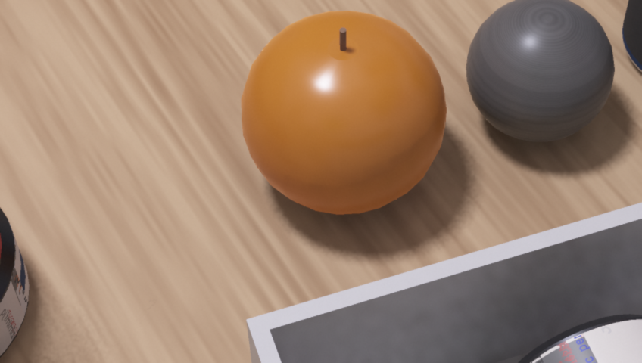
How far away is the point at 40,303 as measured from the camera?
512mm

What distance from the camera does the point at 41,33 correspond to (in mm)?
596

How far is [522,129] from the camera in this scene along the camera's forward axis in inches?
20.70

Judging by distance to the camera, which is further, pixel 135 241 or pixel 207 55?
pixel 207 55

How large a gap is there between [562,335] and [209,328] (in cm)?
14.4

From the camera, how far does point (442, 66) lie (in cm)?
58.0

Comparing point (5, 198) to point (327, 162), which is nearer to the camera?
point (327, 162)

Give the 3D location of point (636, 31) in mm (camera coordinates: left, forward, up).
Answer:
(-134, 562, 64)

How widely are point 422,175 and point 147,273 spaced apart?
4.50 inches

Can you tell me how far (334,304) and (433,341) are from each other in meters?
0.054

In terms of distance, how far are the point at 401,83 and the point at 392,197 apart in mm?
46

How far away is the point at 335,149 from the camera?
1.579 ft

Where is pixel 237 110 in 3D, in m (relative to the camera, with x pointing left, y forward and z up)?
(0.036, 0.567, 0.031)

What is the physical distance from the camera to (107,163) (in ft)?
1.809

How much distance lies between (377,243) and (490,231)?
45 mm

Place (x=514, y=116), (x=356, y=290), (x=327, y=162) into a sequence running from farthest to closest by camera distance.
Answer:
1. (x=514, y=116)
2. (x=327, y=162)
3. (x=356, y=290)

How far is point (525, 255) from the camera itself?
433 millimetres

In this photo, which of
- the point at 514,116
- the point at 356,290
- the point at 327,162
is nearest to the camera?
the point at 356,290

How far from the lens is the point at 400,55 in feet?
1.615

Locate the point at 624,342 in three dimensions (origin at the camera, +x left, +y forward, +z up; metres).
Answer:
(-0.096, 0.419, -0.051)

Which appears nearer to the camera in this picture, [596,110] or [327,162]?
[327,162]

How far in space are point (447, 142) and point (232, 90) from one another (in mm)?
96

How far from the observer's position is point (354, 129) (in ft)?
1.573
